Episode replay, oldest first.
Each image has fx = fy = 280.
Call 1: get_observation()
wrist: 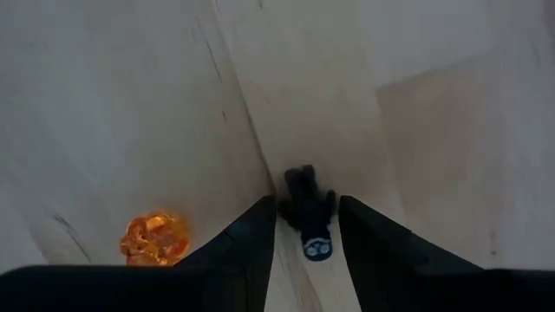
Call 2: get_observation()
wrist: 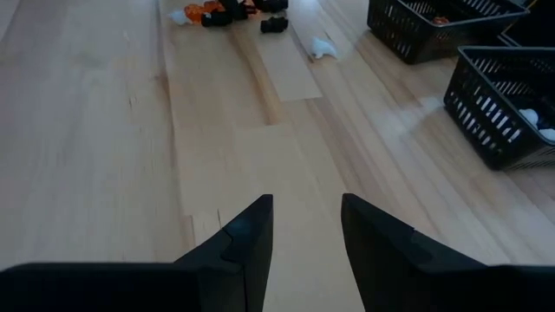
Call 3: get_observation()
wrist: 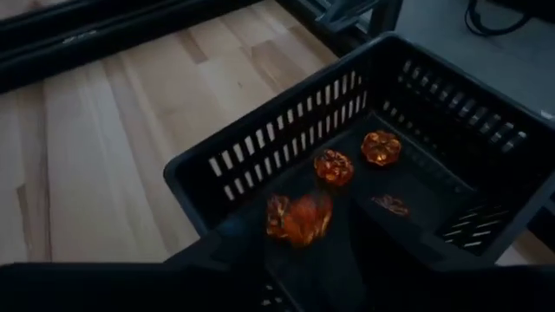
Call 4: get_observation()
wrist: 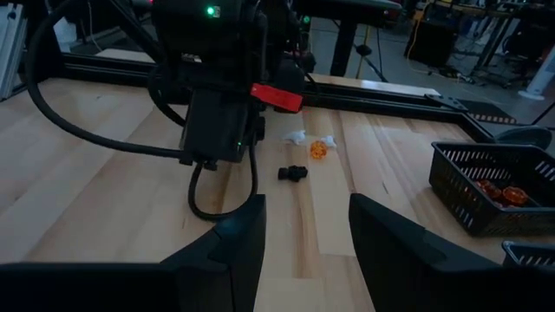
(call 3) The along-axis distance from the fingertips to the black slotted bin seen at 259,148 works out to 1.8 inches.
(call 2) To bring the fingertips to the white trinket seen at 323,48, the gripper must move 1.4 inches right, 2.3 inches up and 9.1 inches forward.
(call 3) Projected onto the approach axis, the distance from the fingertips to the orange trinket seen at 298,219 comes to 1.0 inches.
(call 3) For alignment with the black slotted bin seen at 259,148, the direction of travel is left.
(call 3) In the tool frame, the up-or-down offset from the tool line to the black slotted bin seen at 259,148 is 0.3 inches up.
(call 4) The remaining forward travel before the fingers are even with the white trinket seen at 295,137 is 11.6 inches.
